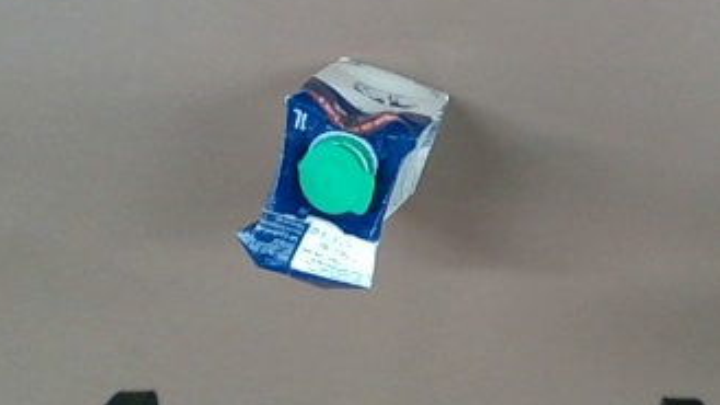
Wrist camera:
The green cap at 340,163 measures 33 mm across.
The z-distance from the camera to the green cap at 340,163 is 357 mm.
